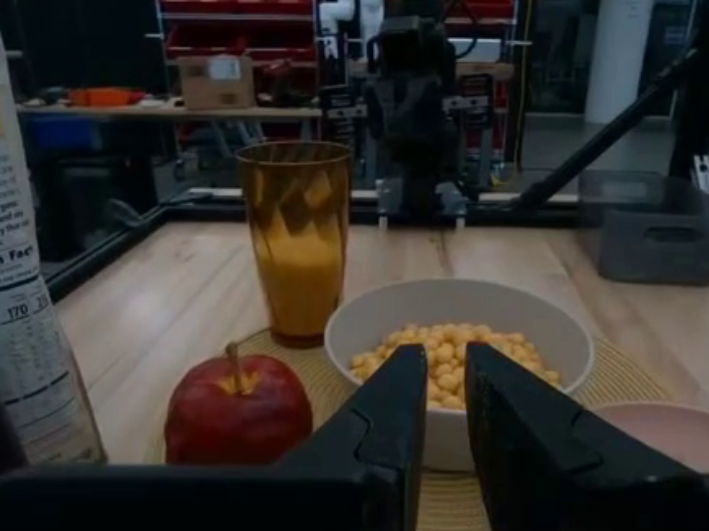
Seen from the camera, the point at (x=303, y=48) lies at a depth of 4.30 m.
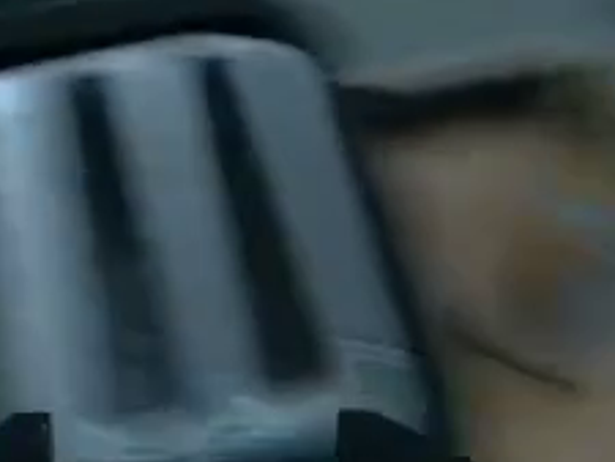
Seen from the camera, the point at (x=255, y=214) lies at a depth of 0.28 m.
